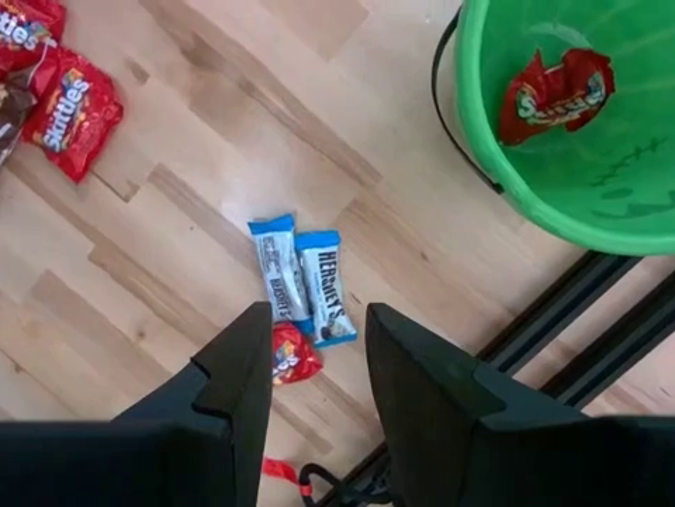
Which side of the red packet near 557,96 is its near side to the gripper, left or right, as the camera sees it?
1. right 2. left
=> 2
If this photo were placed immediately to the right of another photo, would the green bucket near 625,185 be closer to the join than to this photo's outer edge?
1. no 2. yes
=> 1
